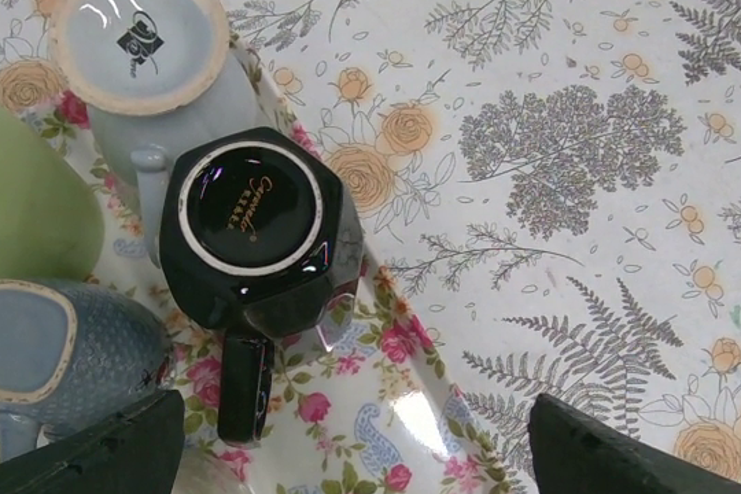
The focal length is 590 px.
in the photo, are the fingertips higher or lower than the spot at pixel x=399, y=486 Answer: higher
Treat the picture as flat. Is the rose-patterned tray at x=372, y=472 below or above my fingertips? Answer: below
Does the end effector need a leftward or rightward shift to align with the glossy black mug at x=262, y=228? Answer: left
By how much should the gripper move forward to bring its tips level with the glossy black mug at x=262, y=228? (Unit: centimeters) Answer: 6.8 cm
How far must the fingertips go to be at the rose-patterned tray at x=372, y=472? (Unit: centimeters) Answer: 15.1 cm
